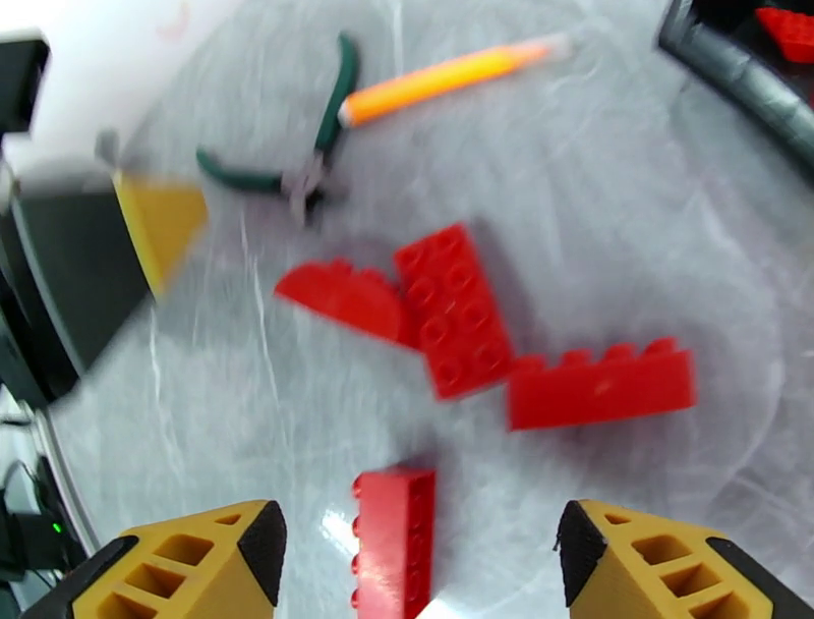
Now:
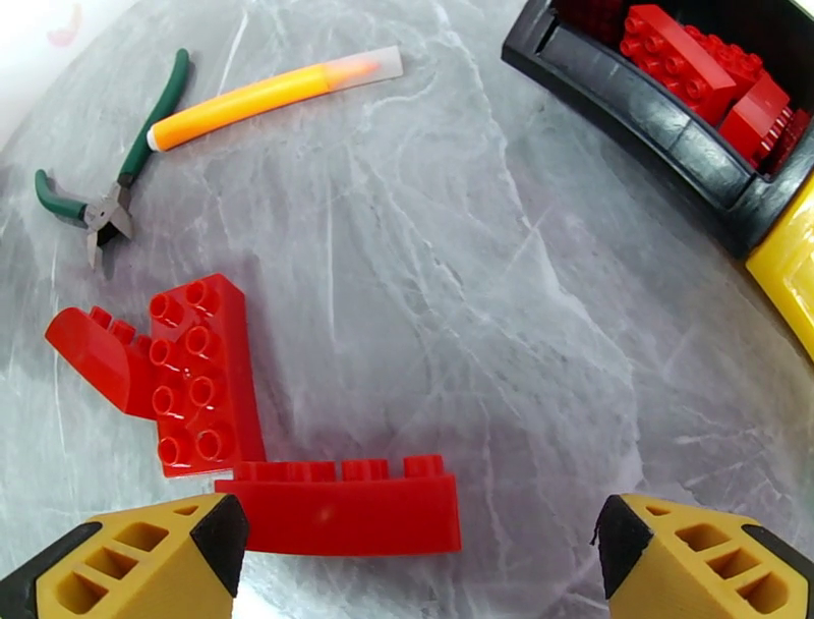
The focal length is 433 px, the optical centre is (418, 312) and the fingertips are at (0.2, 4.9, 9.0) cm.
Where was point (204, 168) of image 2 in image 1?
[408, 138]
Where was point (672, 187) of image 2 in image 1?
[786, 154]
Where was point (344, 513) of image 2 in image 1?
[613, 385]
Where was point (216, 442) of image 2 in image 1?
[492, 356]
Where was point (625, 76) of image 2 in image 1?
[753, 65]
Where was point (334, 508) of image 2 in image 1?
[608, 382]
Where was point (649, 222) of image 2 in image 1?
[775, 182]
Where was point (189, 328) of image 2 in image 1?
[447, 269]
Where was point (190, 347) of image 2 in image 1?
[452, 284]
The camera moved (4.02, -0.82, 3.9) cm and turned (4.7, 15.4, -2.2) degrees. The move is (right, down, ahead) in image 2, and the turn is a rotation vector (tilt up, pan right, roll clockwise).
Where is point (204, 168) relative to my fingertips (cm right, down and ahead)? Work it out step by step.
Same point in image 1: (408, 138)
Lens distortion: too large to triangulate
Depth ≈ 17.2 cm
Right of the camera ≈ -9.9 cm
Down from the camera ≈ -6.6 cm
Offset = (right, down, depth) - fingertips = (-9.9, -6.6, 17.2) - (0.2, 4.9, 9.0) = (-10.1, -11.5, 8.2) cm
Between the fingers? no
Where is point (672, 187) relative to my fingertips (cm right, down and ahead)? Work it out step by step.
Same point in image 1: (786, 154)
Lens distortion: too large to triangulate
Depth ≈ 12.4 cm
Right of the camera ≈ 8.7 cm
Down from the camera ≈ -4.3 cm
Offset = (right, down, depth) - fingertips = (8.7, -4.3, 12.4) - (0.2, 4.9, 9.0) = (8.5, -9.2, 3.4) cm
Between the fingers? no
